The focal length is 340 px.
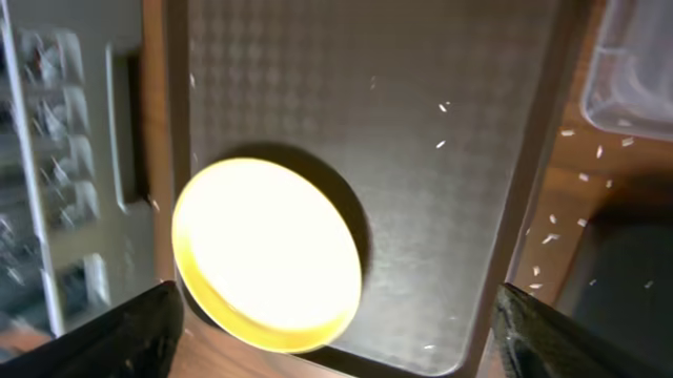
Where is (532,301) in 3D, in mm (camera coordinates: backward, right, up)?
(-80, 47, -27)

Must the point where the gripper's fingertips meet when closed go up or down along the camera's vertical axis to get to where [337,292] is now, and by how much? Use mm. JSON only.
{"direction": "down", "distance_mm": 58}

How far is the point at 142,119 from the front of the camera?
32.7 cm

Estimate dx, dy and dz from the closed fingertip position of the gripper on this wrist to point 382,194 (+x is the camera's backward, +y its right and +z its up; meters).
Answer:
(-0.176, 0.039, 0.029)

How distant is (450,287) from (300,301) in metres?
0.14

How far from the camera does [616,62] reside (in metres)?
0.20

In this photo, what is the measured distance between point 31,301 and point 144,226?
0.932 feet

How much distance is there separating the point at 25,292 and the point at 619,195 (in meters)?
0.68

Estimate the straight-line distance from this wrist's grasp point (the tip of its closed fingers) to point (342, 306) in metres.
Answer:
0.22

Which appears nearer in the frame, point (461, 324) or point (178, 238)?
point (461, 324)

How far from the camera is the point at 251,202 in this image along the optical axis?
307 millimetres

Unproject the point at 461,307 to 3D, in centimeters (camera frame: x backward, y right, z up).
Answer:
(-27.3, 10.3, -9.6)

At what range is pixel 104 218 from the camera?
1.007 feet

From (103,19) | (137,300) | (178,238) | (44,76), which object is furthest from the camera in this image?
(178,238)

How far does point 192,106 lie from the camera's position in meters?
0.31

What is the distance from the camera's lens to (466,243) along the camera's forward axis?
259 millimetres

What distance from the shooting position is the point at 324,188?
0.29m

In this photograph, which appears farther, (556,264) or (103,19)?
(103,19)

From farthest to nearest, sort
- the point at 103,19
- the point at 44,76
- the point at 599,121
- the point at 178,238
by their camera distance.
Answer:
the point at 178,238 > the point at 103,19 > the point at 44,76 > the point at 599,121

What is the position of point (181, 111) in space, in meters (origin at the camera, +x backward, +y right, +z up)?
(-0.310, -0.139, 0.069)

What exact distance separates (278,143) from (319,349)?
0.20 metres

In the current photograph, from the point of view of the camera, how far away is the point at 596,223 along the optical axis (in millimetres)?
229

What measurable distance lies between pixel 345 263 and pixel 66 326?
0.815 ft

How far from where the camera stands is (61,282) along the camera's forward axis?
0.28 meters

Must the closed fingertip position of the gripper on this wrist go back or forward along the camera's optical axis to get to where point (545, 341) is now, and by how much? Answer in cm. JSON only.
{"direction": "back", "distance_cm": 2.4}

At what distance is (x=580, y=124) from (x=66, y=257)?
399 mm

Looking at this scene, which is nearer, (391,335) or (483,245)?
(483,245)
